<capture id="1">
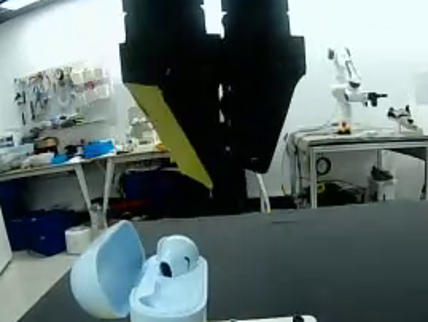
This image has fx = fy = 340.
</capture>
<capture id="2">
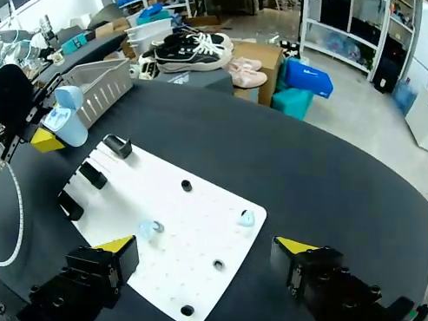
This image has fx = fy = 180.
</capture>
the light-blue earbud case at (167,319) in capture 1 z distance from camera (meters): 0.09
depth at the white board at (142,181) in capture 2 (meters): 0.23
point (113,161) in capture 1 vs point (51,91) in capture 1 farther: point (51,91) in capture 1
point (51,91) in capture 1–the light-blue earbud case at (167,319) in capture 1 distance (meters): 3.58
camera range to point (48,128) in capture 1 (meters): 3.21
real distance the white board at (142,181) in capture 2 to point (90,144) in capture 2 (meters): 0.18
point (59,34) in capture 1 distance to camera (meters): 3.15
